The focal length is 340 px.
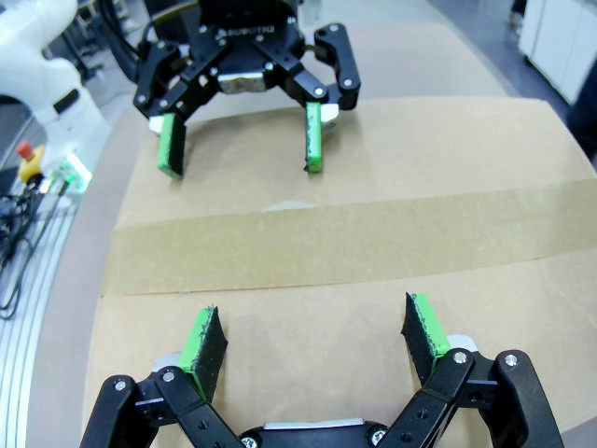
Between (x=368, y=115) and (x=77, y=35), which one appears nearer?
(x=368, y=115)

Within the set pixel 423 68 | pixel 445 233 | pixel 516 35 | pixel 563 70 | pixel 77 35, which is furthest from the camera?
pixel 77 35

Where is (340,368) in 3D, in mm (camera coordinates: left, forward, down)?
(-19, 145, 62)

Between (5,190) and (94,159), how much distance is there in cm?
39.8

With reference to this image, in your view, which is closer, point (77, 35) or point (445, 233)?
point (445, 233)

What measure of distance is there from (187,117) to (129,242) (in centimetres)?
9.6

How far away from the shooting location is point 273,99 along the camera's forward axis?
43.9 centimetres

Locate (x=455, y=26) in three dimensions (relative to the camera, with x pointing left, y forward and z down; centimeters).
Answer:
(-135.2, 234.4, -175.9)

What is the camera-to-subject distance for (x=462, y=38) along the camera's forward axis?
221.1cm

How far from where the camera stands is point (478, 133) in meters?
0.221

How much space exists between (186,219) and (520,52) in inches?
118.60

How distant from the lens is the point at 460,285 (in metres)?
0.161

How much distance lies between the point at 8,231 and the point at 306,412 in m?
0.739

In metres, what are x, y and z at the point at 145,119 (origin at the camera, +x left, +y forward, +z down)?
(0.232, 0.462, -0.168)

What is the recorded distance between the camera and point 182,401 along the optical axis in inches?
3.34

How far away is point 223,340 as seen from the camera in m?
0.149

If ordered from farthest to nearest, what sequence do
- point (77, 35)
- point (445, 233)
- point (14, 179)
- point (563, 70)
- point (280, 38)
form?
point (77, 35) → point (563, 70) → point (14, 179) → point (280, 38) → point (445, 233)

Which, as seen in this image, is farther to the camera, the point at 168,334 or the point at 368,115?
the point at 368,115

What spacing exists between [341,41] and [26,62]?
46.9cm

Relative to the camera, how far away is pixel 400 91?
428 millimetres

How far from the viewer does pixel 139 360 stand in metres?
0.151

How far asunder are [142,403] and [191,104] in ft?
0.640

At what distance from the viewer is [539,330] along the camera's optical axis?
138mm
